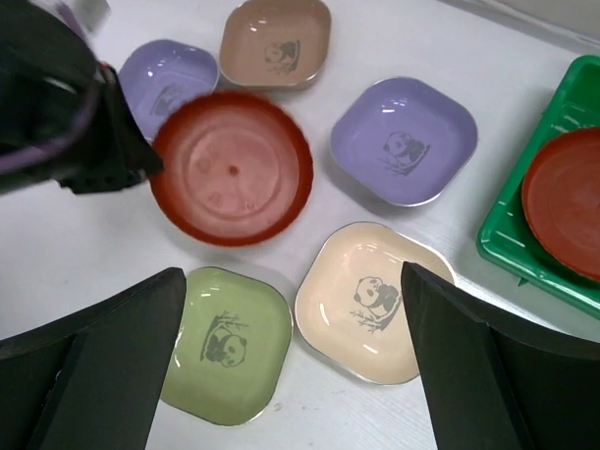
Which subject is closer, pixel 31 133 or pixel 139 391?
pixel 139 391

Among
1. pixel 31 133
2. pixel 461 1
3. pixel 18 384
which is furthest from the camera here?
pixel 461 1

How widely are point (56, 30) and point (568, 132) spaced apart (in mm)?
455

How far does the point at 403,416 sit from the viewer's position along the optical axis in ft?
1.230

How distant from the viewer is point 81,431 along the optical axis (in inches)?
3.22

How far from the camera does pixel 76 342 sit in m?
0.081

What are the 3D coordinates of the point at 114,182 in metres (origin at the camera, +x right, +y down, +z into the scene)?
(-0.152, -0.035, 0.319)

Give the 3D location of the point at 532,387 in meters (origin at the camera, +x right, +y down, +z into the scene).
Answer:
(0.038, 0.027, 0.063)

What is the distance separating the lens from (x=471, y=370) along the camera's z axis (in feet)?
0.282

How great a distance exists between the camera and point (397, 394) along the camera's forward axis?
38.1 centimetres

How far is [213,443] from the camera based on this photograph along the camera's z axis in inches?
15.60

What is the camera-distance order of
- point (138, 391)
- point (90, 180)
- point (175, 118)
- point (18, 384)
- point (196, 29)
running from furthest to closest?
point (196, 29) > point (175, 118) > point (90, 180) > point (138, 391) > point (18, 384)

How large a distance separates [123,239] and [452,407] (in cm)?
46.3

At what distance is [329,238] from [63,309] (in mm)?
333

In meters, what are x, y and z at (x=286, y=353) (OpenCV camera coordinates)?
(-0.014, 0.131, 0.397)

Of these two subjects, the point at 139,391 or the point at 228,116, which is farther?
the point at 228,116

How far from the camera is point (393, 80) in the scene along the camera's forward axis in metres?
0.449

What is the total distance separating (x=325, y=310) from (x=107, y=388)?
33.6cm

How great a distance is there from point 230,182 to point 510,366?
36.5 cm

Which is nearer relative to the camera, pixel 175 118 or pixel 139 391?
pixel 139 391

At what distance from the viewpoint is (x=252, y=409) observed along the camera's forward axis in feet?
1.266

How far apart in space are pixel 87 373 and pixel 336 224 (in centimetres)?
37.1

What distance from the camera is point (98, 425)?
3.47 inches
